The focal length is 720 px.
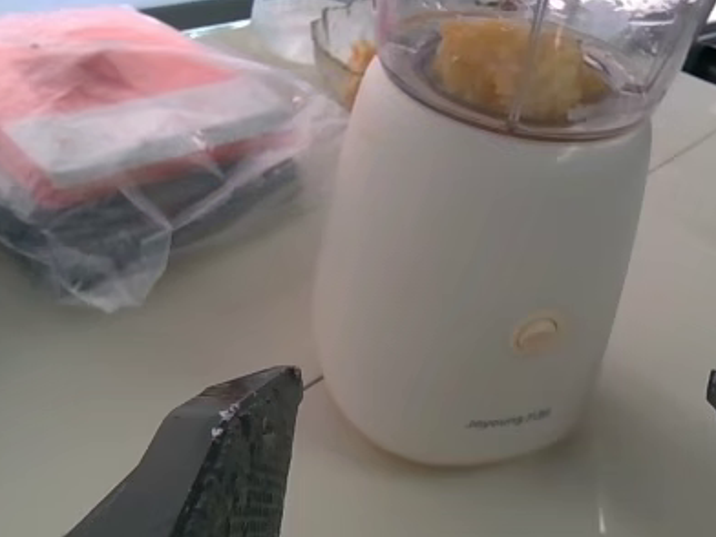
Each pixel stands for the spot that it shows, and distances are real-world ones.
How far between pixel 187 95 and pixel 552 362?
0.27 metres

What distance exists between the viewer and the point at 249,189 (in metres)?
0.41

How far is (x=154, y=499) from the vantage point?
0.215 feet

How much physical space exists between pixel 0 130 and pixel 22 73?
0.214 ft

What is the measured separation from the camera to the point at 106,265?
0.37 m

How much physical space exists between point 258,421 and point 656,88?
0.19m

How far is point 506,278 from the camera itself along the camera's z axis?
0.816ft

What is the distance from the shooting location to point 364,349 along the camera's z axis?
0.925ft

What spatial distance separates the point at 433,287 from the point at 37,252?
0.700 feet

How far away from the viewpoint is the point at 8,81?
17.23 inches

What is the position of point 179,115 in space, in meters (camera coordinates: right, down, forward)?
(-0.096, -0.083, 0.416)

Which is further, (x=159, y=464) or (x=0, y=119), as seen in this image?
(x=0, y=119)

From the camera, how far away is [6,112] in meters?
0.41

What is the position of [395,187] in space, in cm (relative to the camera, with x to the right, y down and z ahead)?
(1.3, -2.7, 24.9)

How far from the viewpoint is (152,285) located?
374 mm

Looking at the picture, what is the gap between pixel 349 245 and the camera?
0.900ft

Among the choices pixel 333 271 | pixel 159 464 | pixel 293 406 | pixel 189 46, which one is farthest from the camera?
pixel 189 46

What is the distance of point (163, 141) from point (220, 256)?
7.0cm

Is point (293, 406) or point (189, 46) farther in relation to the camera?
point (189, 46)

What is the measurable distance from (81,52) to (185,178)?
13.7cm

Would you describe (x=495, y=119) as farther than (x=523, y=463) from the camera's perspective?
No

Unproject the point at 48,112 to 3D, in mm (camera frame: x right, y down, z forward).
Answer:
(-165, -83, 413)

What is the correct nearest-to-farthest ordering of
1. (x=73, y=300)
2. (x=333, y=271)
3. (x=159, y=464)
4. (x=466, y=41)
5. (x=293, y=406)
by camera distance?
(x=159, y=464) < (x=293, y=406) < (x=466, y=41) < (x=333, y=271) < (x=73, y=300)
